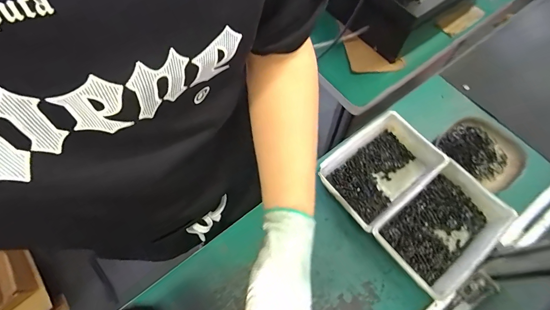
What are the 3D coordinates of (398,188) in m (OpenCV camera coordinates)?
(0.225, 0.061, 0.568)

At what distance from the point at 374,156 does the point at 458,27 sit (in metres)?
0.430

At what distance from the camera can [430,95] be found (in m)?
0.668

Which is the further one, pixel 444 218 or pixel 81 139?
pixel 444 218

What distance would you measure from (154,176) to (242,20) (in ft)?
0.556

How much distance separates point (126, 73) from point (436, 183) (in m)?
0.537

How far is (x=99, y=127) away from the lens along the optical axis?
21.5cm

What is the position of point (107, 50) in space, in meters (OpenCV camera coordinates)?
(-0.090, -0.056, 0.164)

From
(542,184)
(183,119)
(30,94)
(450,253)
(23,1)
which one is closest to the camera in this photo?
(23,1)

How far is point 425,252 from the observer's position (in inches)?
20.03

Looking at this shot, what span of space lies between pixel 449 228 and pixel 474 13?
530 millimetres

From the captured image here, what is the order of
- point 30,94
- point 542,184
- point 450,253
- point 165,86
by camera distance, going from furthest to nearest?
point 542,184 → point 450,253 → point 165,86 → point 30,94

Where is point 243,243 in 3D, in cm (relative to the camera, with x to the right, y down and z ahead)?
(-5.7, 15.6, 54.8)

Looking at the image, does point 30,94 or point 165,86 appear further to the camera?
point 165,86

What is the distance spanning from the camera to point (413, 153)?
1.936ft

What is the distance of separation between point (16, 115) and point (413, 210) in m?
0.541

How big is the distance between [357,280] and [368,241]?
6.9 cm

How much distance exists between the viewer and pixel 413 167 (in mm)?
584

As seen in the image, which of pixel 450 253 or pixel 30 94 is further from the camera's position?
pixel 450 253

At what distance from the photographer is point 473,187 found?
523mm

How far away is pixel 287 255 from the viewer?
29.0 centimetres

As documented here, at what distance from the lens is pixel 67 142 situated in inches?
8.34

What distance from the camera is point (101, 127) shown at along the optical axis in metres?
0.216
